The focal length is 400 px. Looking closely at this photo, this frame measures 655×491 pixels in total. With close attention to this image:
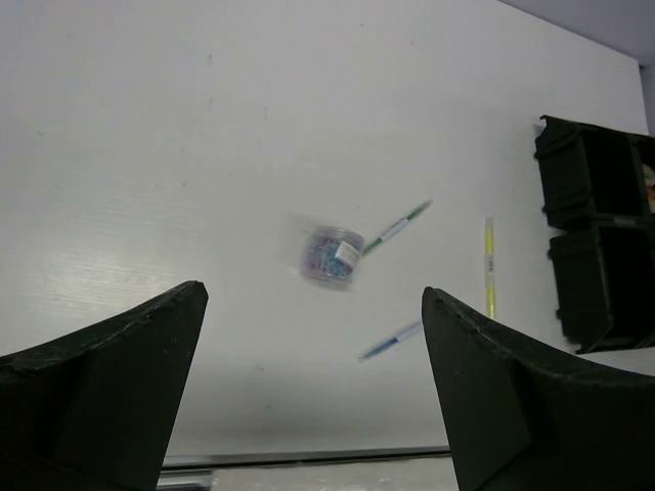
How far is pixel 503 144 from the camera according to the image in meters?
0.61

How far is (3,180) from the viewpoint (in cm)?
36.8

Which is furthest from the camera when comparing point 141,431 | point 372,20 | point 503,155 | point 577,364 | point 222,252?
point 503,155

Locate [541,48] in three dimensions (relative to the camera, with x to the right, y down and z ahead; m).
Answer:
(0.372, -0.348, 0.689)

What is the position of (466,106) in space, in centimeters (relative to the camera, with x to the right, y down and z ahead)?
(20.7, -21.3, 59.7)

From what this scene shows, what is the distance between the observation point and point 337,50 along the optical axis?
0.53 m

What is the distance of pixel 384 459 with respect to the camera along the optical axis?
44.8 cm

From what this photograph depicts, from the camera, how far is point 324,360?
0.45m

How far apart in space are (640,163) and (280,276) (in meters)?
0.56

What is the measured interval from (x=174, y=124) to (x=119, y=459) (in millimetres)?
407

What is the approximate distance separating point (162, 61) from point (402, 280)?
1.234ft

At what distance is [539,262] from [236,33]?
0.52 meters

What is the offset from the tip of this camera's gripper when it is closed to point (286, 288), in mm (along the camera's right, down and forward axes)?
(-40, 27, 295)

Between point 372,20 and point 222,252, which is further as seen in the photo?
point 372,20

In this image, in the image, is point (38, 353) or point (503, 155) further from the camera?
point (503, 155)

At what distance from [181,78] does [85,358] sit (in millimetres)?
442

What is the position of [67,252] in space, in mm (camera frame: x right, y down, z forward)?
(-246, 3, 375)

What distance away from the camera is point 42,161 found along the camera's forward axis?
15.05 inches

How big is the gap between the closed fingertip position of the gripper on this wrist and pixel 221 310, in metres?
0.29

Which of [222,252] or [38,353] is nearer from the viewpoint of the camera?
[38,353]

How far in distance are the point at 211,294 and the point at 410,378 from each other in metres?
0.25

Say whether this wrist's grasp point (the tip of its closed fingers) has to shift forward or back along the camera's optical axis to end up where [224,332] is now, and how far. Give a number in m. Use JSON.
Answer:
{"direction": "forward", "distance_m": 0.263}

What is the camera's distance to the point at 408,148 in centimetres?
54.3

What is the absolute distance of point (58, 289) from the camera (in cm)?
36.7

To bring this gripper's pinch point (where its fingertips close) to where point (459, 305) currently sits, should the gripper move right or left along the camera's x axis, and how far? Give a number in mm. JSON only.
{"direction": "right", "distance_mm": 45}

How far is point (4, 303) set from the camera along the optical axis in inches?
13.80

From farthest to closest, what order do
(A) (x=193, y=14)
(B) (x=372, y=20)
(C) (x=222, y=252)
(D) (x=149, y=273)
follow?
(B) (x=372, y=20) > (A) (x=193, y=14) > (C) (x=222, y=252) > (D) (x=149, y=273)
